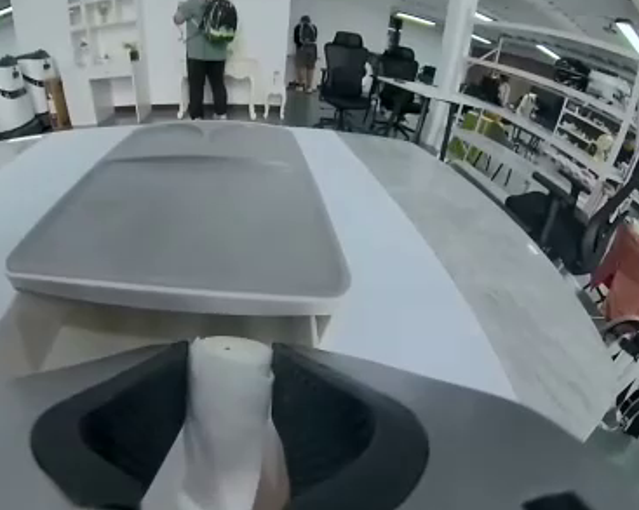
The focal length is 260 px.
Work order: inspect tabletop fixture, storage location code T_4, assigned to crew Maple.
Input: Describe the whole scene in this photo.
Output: A gripper with dark jaws is in the foreground, facing a grey-topped, white-sided object on a table. Beyond the table is a bright indoor space with black office chairs, white shelving and people standing in the background.
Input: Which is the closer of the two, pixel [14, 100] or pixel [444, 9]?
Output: Pixel [14, 100].
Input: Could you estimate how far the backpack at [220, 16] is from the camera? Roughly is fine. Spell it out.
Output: Six feet.
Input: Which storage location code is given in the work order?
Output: T_4
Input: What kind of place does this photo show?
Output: An indoor office or workshop space
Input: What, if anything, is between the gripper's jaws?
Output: A white, roughly cylindrical roll-like object is between the jaws.
